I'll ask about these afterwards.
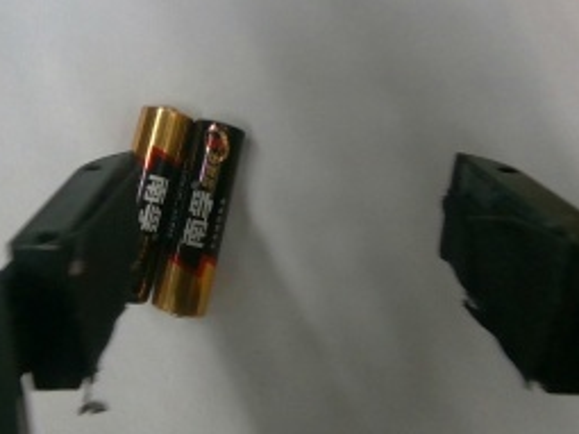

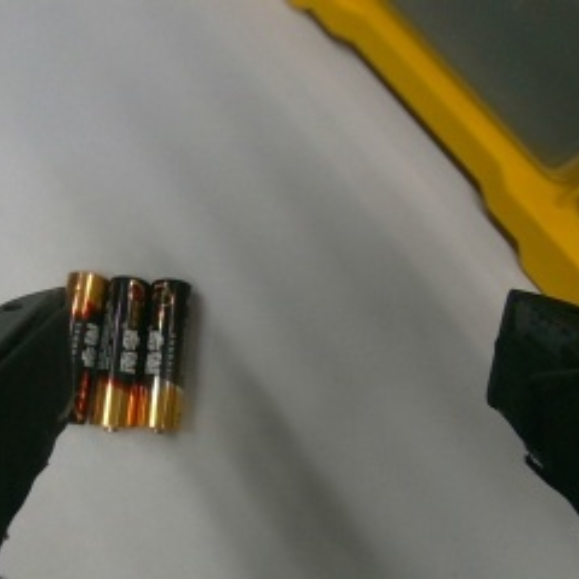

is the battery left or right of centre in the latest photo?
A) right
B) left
B) left
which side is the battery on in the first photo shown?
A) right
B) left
B) left
